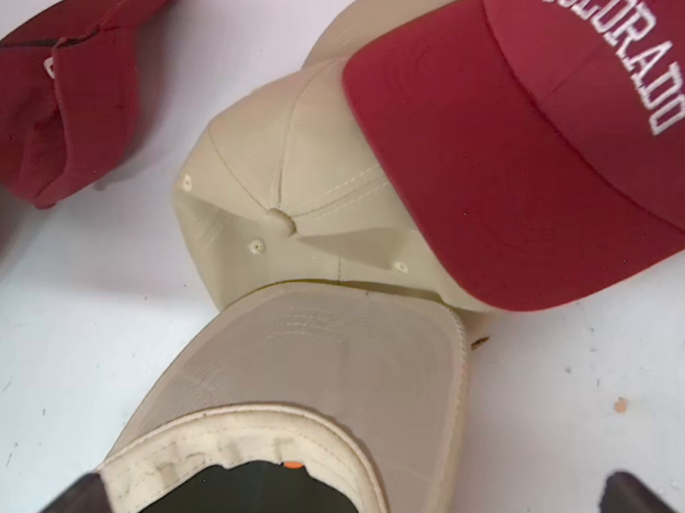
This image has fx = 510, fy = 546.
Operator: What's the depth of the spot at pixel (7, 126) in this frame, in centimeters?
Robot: around 43.7 cm
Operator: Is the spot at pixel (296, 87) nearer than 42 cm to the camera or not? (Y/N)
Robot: Y
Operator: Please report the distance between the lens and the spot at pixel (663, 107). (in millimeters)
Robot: around 202 mm
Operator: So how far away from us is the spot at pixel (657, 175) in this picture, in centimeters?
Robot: around 22.0 cm
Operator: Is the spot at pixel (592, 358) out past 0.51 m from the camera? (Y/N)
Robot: N
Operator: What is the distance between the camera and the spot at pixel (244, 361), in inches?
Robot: around 11.0 in
